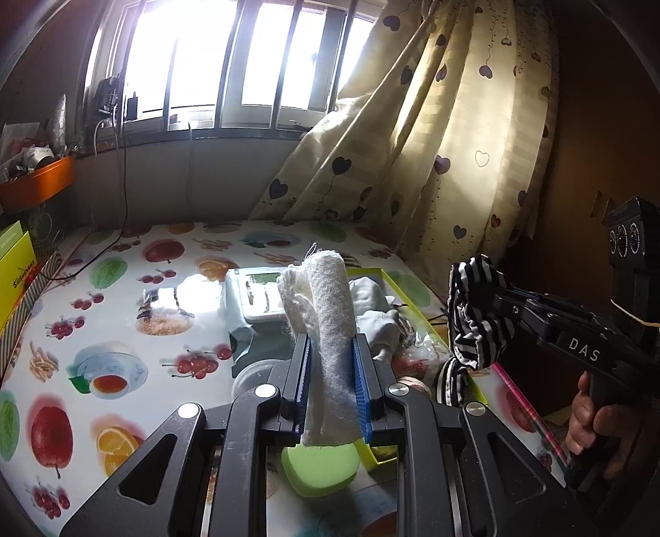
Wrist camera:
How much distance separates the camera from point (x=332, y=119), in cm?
51.6 cm

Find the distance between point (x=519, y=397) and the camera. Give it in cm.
25.8 cm

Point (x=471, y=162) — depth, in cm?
64.5 cm

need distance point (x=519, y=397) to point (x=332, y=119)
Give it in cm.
66.1 cm

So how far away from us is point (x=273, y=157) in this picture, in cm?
56.9 cm

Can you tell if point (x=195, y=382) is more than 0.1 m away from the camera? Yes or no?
yes

